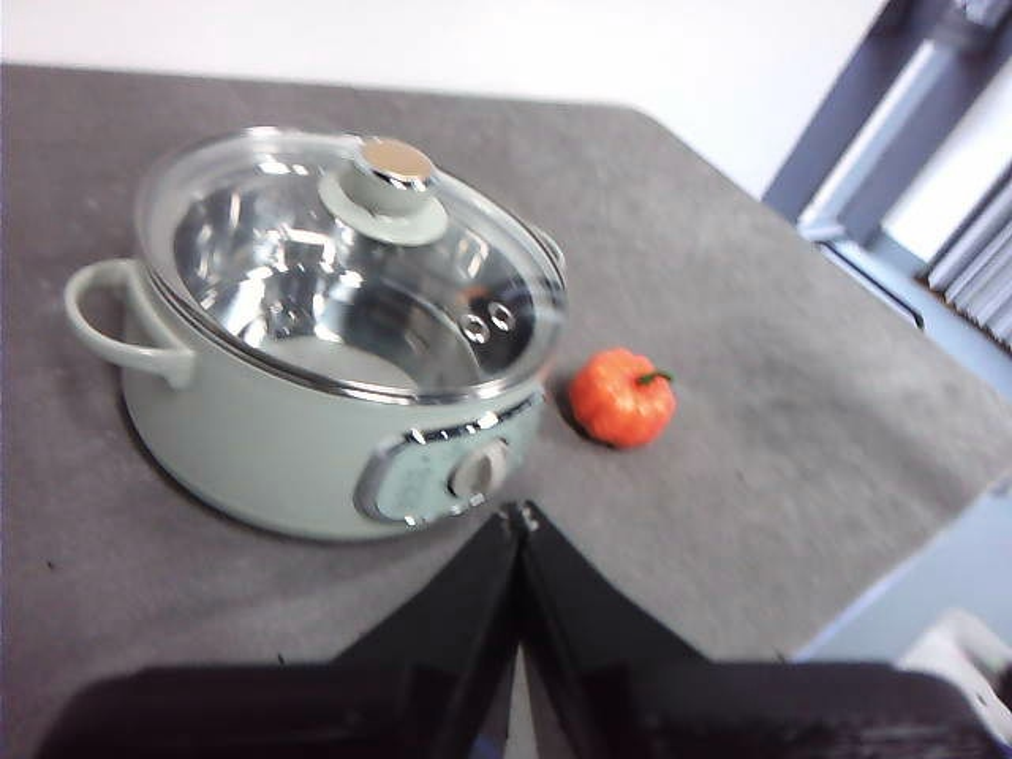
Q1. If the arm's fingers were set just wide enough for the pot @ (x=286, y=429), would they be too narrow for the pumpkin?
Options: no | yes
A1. no

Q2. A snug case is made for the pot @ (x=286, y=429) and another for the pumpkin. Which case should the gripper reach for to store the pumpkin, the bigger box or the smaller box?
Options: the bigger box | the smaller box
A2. the smaller box

